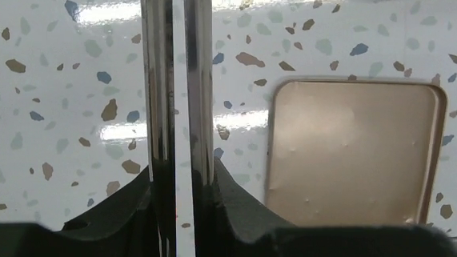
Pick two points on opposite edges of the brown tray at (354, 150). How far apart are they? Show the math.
True size ≈ 18.9 cm
Edges: (270, 151), (437, 157)
Size in the image = √((437 - 270)² + (157 - 151)²) = 167 px
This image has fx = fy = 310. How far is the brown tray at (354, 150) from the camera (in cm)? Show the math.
Depth = focal length × true size / size in the image = 310 × 18.9 / 167 = 35.1 cm
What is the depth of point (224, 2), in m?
0.314
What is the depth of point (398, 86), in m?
0.332
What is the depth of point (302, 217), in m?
0.360
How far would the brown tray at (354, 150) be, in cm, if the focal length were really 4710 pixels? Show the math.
Depth = focal length × true size / size in the image = 4710 × 18.9 / 167 = 533.0 cm
